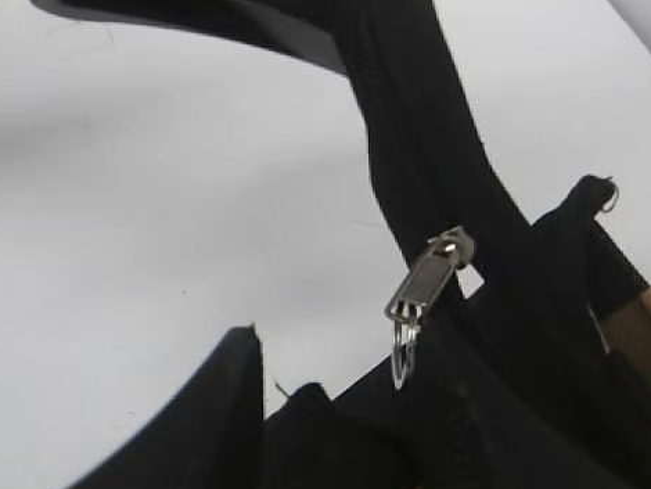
Query: Are the camera and the surface at x=50, y=186 less than 0.2 m apart?
Result: No.
Query: Determine whether the surface at x=473, y=396 or the surface at x=94, y=198 is closer to the camera. Use a full sentence.
Result: In this photo, of the surface at x=473, y=396 and the surface at x=94, y=198, the one closer to the camera is the surface at x=473, y=396.
Query: What's the distance from my viewpoint to the surface at x=146, y=119? Use a full sentence.
Result: Looking through the camera, the surface at x=146, y=119 is about 0.425 m away.
Query: How far into the scene is the surface at x=346, y=108, counting from the camera? Use a full sentence.
Result: The camera sees the surface at x=346, y=108 at a depth of 0.435 m.
Query: Estimate how far from the lens the surface at x=241, y=85 is. Use a full sentence.
Result: The surface at x=241, y=85 appears at a camera distance of 0.439 m.
